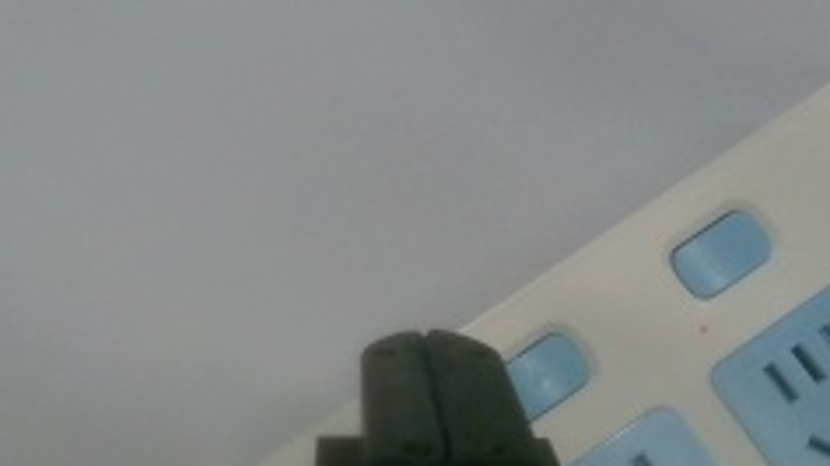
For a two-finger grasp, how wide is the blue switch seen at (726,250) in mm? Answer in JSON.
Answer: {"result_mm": 11}
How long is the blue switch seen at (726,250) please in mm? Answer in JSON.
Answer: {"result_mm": 18}
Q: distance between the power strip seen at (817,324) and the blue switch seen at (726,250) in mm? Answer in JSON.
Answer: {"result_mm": 21}
